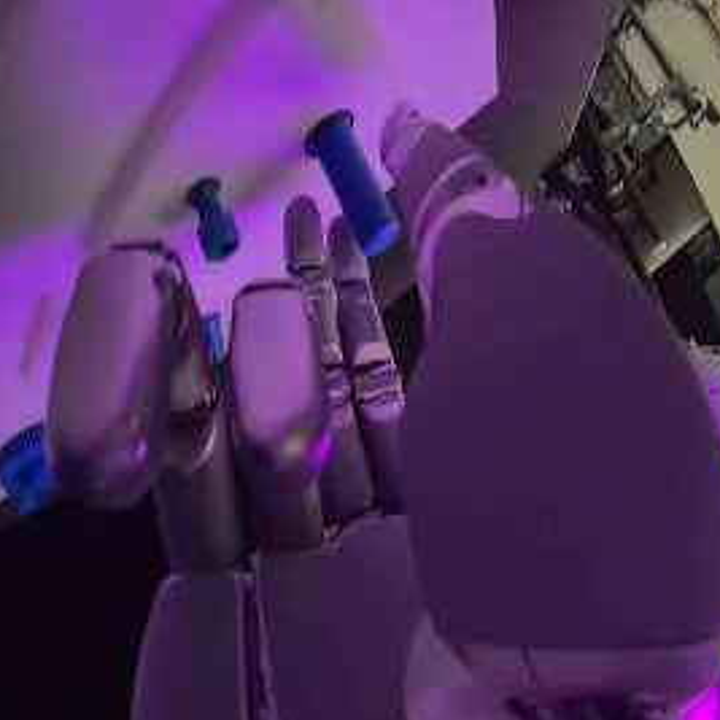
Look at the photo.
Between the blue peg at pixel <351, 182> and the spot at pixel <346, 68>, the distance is 32 mm.
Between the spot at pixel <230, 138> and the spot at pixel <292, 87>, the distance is 23 mm.
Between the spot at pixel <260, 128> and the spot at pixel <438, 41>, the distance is 76 mm.
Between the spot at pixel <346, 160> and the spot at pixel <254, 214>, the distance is 50 mm.
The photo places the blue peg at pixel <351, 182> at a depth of 116 mm.
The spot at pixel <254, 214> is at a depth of 147 mm.
